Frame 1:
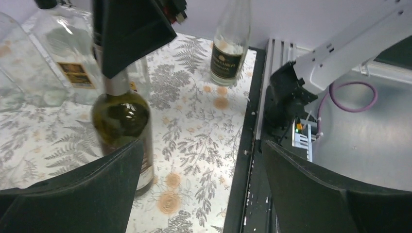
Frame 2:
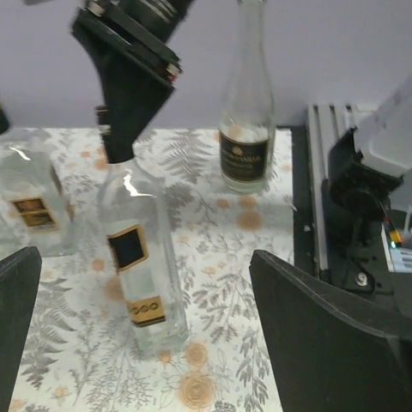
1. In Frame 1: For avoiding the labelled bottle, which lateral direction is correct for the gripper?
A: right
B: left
A
